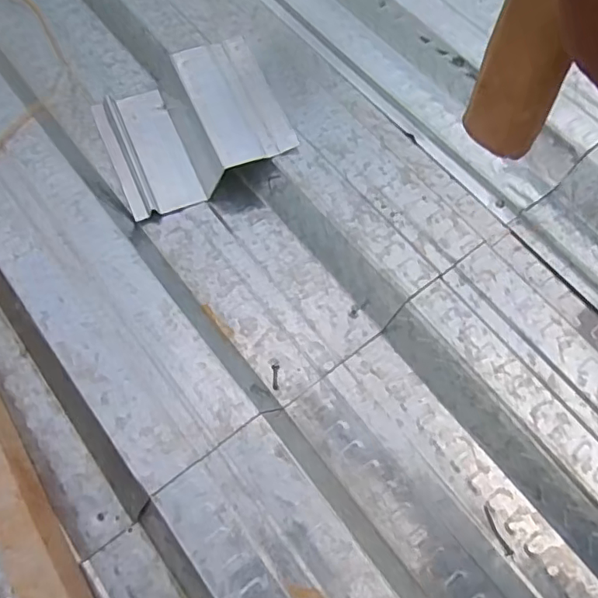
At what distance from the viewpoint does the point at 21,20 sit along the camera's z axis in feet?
2.737

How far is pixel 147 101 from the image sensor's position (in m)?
0.765

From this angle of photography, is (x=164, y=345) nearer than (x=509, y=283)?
Yes

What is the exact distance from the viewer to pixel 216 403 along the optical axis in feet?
1.737

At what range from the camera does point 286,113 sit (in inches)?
27.63

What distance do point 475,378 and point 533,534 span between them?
16.6cm

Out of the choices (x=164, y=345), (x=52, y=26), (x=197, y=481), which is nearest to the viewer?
(x=197, y=481)

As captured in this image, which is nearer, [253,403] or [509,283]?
[253,403]

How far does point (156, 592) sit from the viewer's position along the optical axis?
507mm

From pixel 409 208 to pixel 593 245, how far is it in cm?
25.8

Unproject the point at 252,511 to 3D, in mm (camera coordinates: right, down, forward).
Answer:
(-43, 196, 495)

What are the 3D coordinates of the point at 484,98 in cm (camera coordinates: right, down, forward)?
(9.6, -10.4, 27.7)

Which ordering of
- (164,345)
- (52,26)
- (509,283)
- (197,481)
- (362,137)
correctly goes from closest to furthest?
(197,481)
(164,345)
(509,283)
(362,137)
(52,26)

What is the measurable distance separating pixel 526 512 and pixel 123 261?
506 millimetres

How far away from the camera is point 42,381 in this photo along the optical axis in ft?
1.911

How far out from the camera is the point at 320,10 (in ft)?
2.863

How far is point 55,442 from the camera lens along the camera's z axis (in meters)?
0.556

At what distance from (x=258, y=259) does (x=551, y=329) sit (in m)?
0.346

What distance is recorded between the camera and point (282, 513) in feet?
1.627

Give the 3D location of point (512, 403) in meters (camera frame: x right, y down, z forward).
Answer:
(0.219, 0.107, 0.549)

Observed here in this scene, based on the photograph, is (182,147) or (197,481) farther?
(182,147)

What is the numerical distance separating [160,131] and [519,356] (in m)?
0.543

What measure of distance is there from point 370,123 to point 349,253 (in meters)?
0.252
